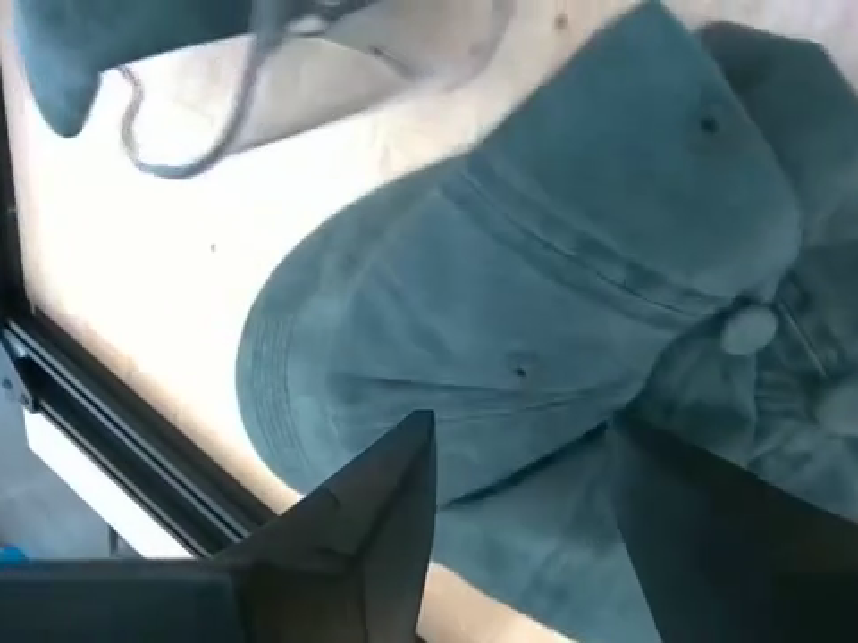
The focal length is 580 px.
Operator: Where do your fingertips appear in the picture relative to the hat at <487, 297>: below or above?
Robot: The fingertips appear below the hat at <487, 297> in the picture.
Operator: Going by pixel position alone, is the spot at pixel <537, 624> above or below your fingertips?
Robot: In the photo, the spot at pixel <537, 624> is below the fingertips.
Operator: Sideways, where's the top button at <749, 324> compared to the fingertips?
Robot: Looks like 5.3 cm right.
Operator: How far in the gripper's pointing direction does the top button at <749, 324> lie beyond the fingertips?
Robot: Roughly 2.1 cm.
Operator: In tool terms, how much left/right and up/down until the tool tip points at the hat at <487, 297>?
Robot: Move 0.4 cm left and 2.0 cm up to align with the hat at <487, 297>.
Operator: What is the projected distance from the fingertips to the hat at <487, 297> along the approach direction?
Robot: That'd be 1.9 cm.
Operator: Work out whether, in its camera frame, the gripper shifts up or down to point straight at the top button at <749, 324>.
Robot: Needs to go up.
